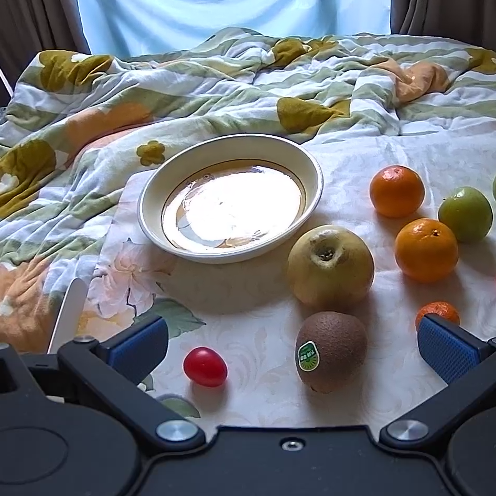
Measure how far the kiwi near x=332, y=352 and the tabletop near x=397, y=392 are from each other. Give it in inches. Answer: 2.5 inches
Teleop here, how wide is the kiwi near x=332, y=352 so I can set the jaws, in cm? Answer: 4.9 centimetres
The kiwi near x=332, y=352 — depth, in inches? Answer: 9.9 inches
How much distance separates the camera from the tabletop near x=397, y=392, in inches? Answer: 10.3 inches
